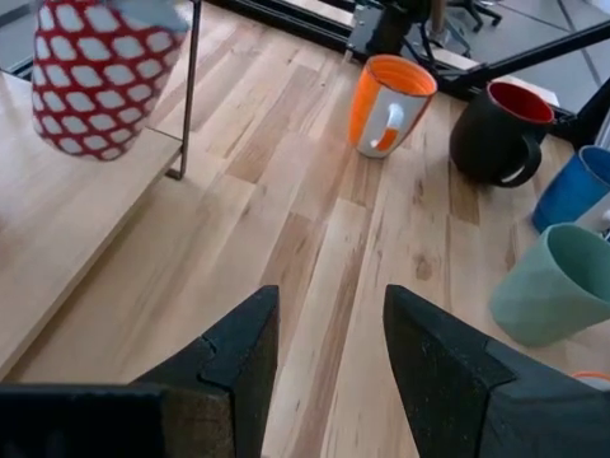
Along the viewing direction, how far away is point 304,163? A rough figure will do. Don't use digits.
Four hundred ninety-two millimetres.
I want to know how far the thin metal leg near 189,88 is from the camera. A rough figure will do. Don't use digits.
Three hundred forty-two millimetres.
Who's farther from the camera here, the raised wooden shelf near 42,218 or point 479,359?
The raised wooden shelf near 42,218.
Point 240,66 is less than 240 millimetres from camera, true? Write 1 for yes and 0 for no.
0
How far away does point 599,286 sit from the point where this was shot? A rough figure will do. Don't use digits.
Three hundred eighty-four millimetres.
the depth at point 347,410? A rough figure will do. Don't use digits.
Three hundred seventeen millimetres.
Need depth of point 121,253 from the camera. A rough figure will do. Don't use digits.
Three hundred fifty-two millimetres.
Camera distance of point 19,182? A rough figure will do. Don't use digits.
Three hundred seventeen millimetres.
